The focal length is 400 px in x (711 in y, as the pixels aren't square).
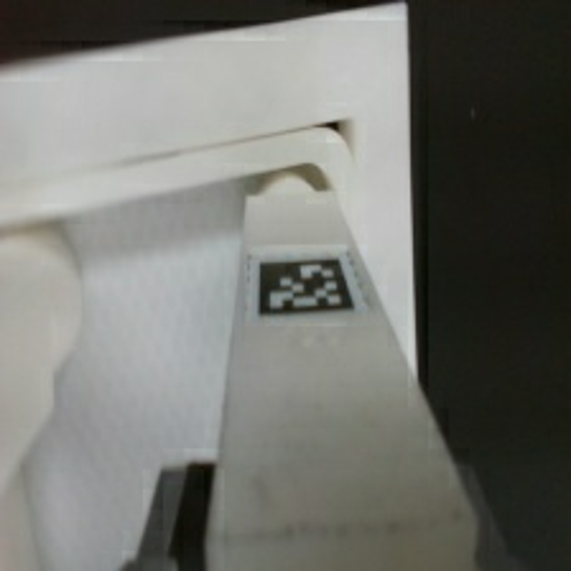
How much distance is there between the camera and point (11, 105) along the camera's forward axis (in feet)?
0.43

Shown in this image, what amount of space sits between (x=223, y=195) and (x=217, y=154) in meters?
0.03

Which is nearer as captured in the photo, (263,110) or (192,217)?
(263,110)

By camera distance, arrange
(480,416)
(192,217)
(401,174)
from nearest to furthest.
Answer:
(401,174) < (192,217) < (480,416)

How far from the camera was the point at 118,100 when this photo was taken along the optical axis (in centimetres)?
13.5

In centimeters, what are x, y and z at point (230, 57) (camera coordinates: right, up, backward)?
(-2.0, 4.2, -13.6)

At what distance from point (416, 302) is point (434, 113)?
0.154 ft

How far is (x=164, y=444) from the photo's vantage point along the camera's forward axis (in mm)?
178

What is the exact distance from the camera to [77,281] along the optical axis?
16.2cm

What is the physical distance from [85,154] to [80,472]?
8.5cm

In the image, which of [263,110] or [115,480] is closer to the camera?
[263,110]

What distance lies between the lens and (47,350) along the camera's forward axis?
143mm

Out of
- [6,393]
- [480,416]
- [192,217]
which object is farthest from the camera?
[480,416]

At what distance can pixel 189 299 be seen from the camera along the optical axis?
171 millimetres

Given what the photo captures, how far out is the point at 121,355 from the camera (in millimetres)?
172

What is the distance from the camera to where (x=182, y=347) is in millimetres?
174

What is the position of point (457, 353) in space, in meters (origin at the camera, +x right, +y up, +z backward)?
(0.078, -0.019, -0.188)

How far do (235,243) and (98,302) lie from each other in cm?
5.9

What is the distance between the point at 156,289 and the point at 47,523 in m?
0.08

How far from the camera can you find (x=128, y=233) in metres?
0.17

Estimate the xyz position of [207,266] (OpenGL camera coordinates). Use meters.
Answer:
(-0.035, 0.003, -0.170)

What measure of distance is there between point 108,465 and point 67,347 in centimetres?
3.5
